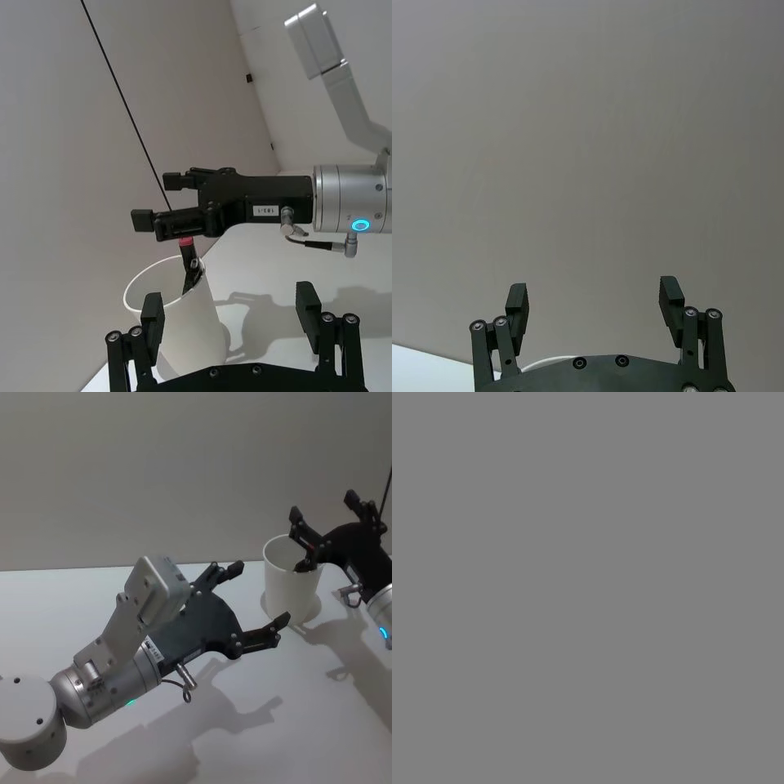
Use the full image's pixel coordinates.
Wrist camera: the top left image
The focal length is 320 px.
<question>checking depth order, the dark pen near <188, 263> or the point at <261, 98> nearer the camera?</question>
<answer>Pretty sure it's the dark pen near <188, 263>.</answer>
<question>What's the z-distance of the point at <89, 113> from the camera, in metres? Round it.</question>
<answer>0.44 metres, roughly.</answer>
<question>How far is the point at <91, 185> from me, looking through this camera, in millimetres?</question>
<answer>Looks like 435 millimetres.</answer>
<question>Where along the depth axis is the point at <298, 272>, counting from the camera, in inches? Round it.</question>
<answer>About 18 inches from the camera.</answer>
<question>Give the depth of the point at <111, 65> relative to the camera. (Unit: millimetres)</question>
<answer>That's 477 millimetres.</answer>
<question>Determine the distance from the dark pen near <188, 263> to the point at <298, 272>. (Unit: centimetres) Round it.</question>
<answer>Looks like 21 centimetres.</answer>
